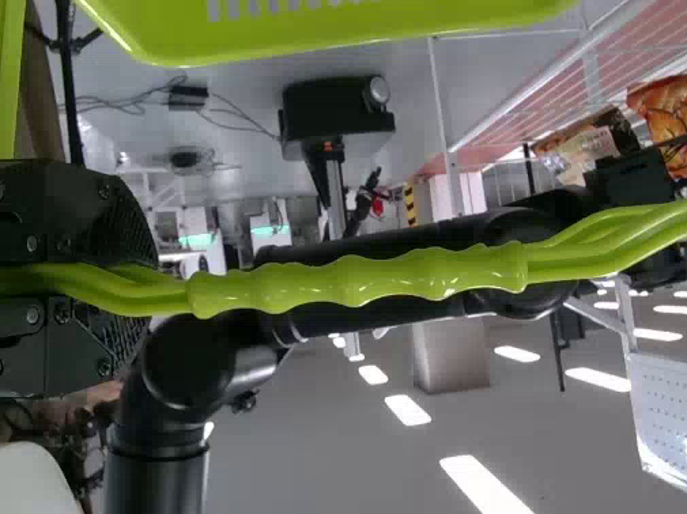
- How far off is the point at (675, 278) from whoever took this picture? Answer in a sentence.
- It's 36.5 cm away.
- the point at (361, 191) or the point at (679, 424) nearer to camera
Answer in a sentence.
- The nearer one is the point at (679, 424).
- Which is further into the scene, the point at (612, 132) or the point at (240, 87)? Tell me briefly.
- The point at (240, 87), I'd say.
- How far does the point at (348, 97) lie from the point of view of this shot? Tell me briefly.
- Somewhere near 277.3 cm.
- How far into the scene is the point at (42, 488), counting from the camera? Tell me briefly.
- 26.6 cm.
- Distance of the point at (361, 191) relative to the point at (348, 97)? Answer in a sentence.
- That's roughly 48.3 cm.
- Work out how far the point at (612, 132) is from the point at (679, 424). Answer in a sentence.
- I get 41.1 cm.
